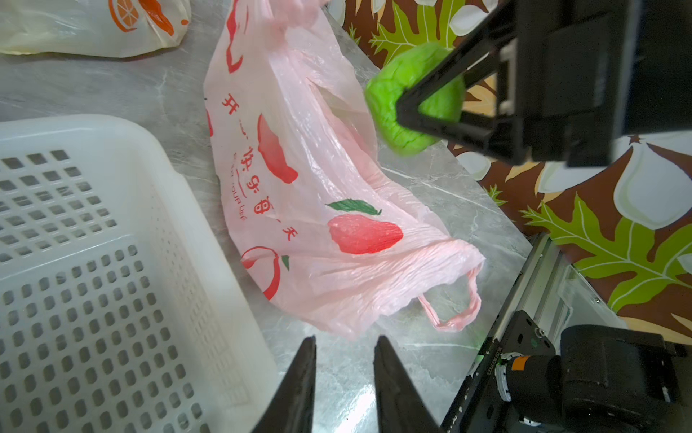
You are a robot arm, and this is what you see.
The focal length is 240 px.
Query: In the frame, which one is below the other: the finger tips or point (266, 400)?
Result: point (266, 400)
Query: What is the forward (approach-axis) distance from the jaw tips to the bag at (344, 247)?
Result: 8.4 centimetres
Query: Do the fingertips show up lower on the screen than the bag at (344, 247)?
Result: yes
